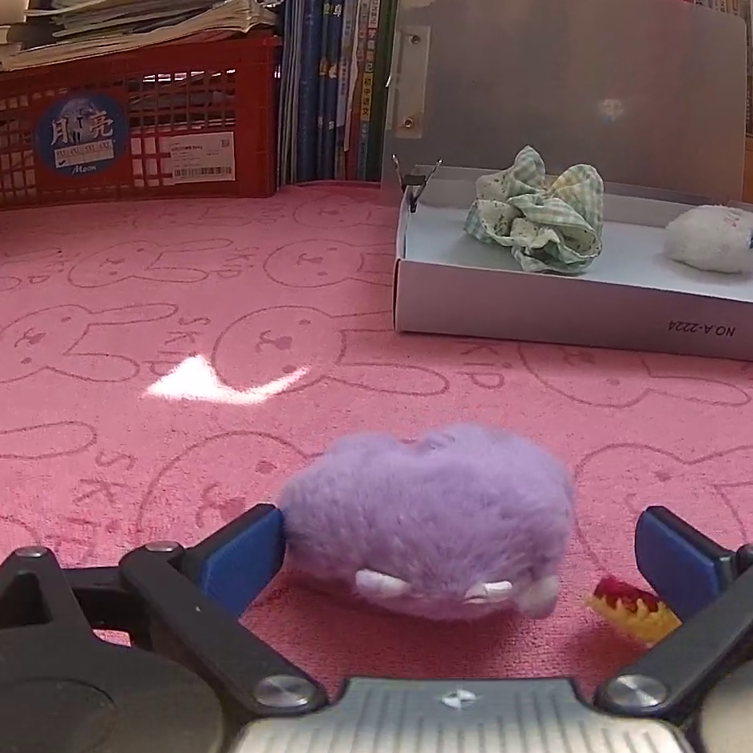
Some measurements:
the purple plush at (427, 526)/the red basket at (104, 127) farther from lens: the red basket
range the red basket at (104, 127) to the purple plush at (427, 526): 50 cm
the purple plush at (427, 526) measured length: 7 cm
